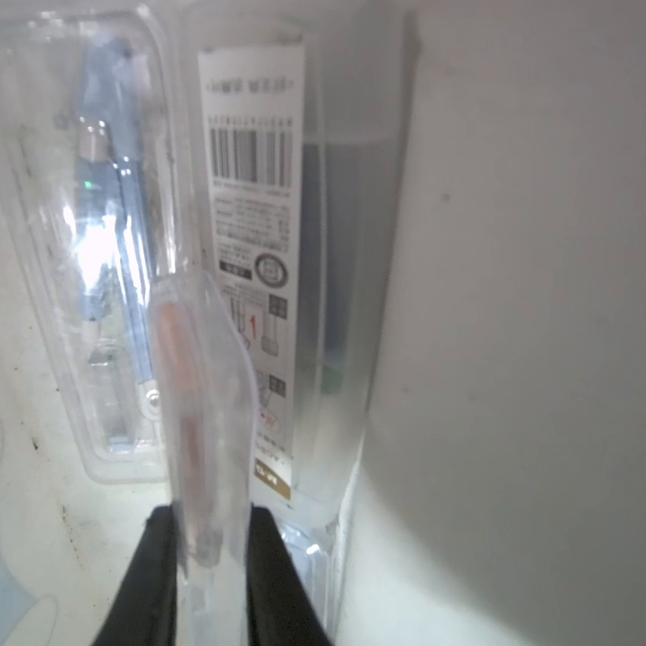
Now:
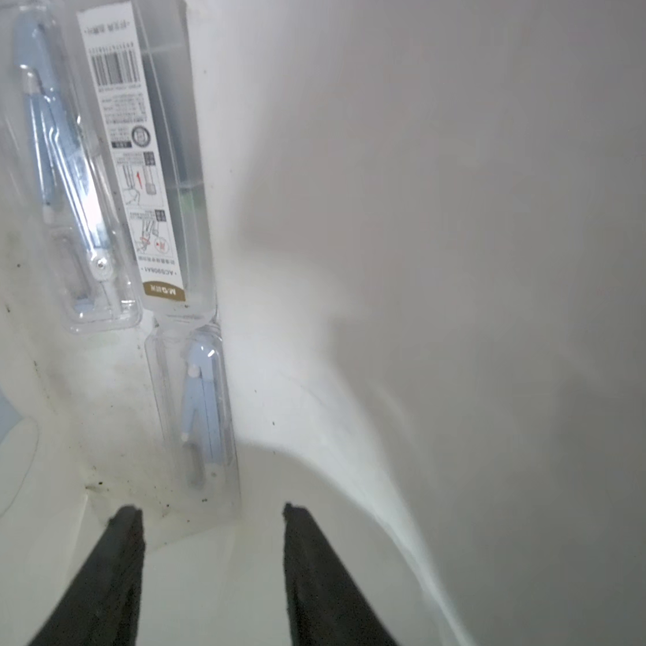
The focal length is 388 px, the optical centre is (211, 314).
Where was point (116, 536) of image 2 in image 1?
on the gripper
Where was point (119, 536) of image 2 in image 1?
on the gripper
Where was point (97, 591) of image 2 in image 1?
on the gripper
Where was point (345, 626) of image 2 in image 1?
on the gripper
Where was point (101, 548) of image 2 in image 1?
on the gripper
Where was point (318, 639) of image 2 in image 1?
on the gripper
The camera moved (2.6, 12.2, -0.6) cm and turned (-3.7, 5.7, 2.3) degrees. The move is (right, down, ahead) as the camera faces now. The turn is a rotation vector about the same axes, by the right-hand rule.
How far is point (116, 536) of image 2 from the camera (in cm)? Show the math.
Same point in image 1: it moves with the camera, so can't triangulate
Depth: about 8.3 cm
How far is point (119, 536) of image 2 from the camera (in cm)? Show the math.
Same point in image 1: it moves with the camera, so can't triangulate
Depth: about 8.3 cm
